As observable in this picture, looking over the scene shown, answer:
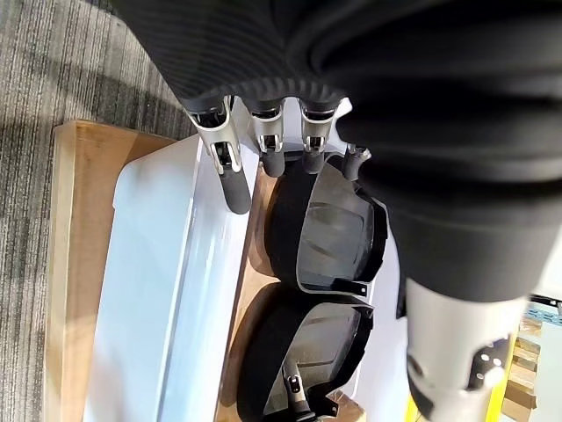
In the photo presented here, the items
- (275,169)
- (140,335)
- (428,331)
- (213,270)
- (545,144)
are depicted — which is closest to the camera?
(545,144)

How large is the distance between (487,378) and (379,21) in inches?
3.00

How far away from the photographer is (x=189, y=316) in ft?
0.372

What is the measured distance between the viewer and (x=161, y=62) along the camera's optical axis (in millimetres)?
70

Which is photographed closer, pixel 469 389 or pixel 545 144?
pixel 545 144

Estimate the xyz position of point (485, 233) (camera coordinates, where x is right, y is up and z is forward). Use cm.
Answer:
(3.4, -0.1, 4.8)

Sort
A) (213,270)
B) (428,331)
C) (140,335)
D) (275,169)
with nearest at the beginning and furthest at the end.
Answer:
1. (428,331)
2. (213,270)
3. (275,169)
4. (140,335)

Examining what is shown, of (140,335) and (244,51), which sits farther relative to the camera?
(140,335)

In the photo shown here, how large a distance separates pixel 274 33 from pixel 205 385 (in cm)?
12.5

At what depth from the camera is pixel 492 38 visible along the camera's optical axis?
3.8cm

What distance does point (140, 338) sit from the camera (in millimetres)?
203

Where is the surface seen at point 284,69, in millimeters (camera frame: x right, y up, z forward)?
(-1, 36, 63)

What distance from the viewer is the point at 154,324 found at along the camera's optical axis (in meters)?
0.186

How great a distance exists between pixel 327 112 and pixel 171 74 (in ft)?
0.245

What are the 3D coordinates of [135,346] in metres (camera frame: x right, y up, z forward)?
(-0.114, -0.090, 0.208)

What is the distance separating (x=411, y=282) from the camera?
6.4cm

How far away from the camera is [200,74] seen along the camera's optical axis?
0.071 metres

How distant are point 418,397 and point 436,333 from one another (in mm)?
24

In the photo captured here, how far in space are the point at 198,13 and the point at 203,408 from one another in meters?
0.136

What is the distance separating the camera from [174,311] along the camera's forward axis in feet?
0.375

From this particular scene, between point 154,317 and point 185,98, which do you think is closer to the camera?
point 185,98

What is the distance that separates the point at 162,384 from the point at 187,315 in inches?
1.24

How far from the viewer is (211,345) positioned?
0.379ft
